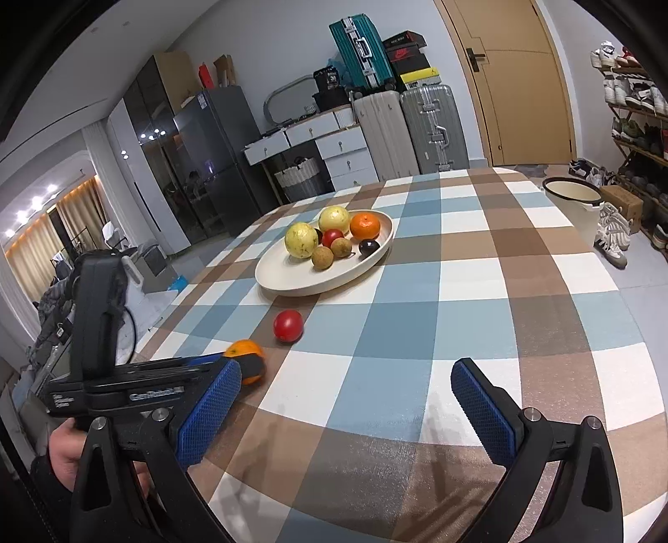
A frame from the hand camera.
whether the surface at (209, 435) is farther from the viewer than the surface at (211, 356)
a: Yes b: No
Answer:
b
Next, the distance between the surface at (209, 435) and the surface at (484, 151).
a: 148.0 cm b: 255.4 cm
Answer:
b
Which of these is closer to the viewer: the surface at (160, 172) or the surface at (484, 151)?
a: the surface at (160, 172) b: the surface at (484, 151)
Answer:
b
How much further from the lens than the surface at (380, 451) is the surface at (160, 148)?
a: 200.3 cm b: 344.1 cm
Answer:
a
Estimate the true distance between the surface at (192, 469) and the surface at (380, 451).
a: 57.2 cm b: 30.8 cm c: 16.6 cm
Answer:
c
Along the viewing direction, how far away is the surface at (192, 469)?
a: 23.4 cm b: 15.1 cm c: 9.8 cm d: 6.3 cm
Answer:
b
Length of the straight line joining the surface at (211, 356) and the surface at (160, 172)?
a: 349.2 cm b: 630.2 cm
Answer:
a
